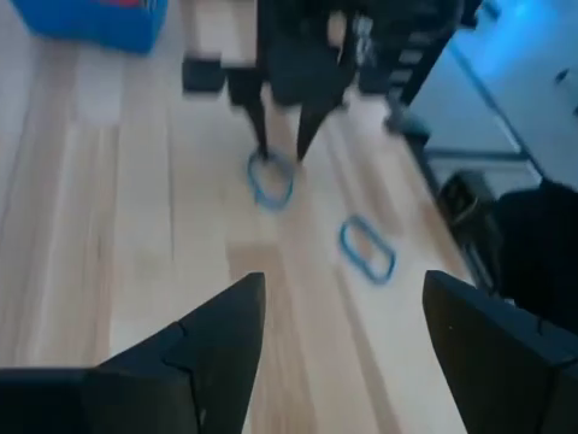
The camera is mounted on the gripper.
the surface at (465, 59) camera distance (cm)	258.2
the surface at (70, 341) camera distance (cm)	26.8
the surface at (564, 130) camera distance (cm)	232.2
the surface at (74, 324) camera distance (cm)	27.5
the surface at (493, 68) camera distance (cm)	260.1
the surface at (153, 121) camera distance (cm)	40.5
